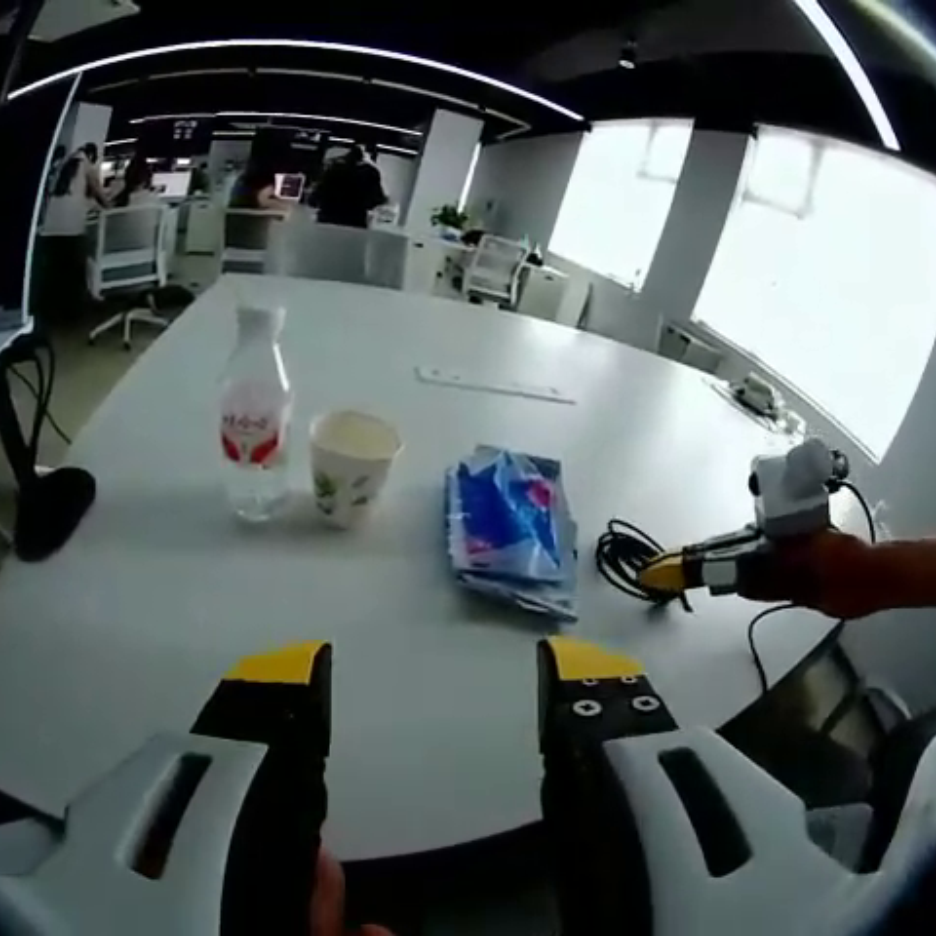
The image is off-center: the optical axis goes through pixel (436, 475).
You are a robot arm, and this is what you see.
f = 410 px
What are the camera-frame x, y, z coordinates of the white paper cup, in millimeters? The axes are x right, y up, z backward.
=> (-59, 0, -293)
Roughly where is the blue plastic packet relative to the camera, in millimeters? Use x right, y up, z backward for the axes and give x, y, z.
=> (59, -46, -329)
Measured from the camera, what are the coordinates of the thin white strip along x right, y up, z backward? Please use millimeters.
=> (102, 138, -680)
